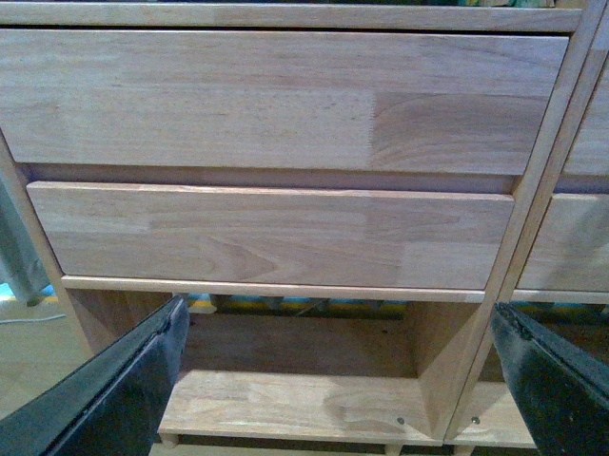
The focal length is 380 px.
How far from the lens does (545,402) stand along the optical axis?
0.08 meters

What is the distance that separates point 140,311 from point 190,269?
0.32m

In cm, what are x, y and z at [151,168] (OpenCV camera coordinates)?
(-16.9, -7.2, 41.9)

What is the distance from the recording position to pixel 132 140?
15.58 inches

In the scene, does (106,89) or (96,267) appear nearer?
(106,89)

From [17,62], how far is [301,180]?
29.6 centimetres

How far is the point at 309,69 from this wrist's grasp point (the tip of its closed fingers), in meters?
0.30

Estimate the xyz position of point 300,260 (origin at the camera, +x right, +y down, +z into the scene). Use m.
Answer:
(-0.005, 0.034, 0.469)

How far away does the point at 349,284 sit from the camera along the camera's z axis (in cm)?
48.7

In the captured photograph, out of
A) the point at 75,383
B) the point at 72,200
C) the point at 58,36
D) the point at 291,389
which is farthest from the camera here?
the point at 291,389

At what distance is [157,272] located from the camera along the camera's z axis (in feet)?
1.62

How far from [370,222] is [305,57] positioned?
0.19 m

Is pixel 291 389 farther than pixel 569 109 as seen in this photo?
Yes

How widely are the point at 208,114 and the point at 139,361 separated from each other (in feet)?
1.11

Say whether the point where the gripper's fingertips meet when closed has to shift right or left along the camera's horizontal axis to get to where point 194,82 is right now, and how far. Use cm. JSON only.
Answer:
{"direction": "left", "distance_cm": 11.3}

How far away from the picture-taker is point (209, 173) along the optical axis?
0.42m

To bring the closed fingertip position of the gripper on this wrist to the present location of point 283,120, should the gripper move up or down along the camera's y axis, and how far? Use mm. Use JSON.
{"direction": "up", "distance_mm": 133}

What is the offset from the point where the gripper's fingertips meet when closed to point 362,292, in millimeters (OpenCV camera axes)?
(65, 54, 387)

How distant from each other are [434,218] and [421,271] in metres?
0.08

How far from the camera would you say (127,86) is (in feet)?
1.20

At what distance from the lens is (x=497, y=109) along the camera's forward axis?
361mm

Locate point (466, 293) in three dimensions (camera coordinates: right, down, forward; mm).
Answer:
(209, 77, 486)

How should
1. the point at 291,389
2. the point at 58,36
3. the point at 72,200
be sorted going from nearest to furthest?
1. the point at 58,36
2. the point at 72,200
3. the point at 291,389

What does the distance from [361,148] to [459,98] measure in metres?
0.10

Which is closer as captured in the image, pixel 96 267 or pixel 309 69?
pixel 309 69

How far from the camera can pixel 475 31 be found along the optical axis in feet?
1.08

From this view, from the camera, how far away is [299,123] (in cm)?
37.6
